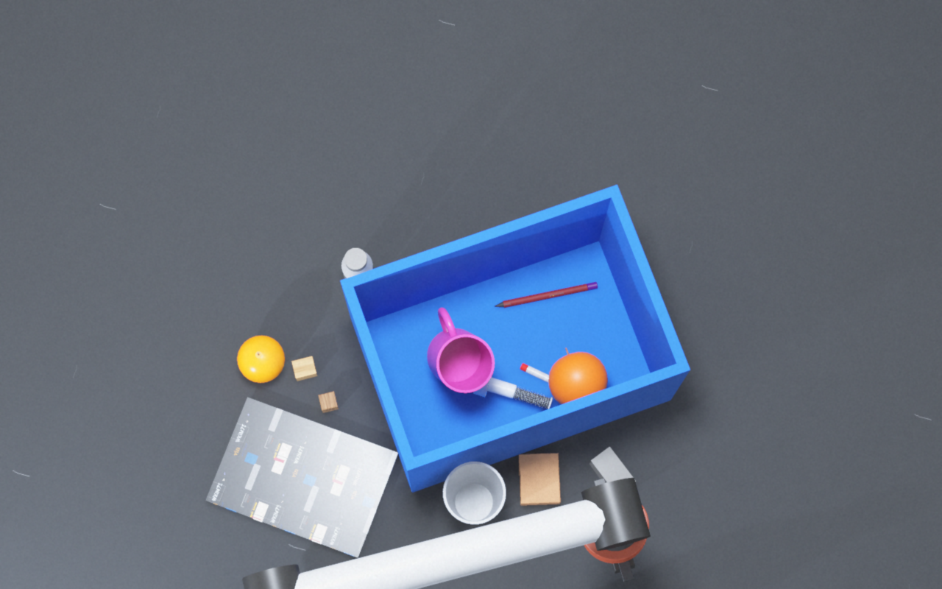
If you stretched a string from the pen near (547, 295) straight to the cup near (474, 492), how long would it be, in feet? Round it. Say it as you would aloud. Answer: one foot
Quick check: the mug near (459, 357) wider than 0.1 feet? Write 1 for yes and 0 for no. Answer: 1
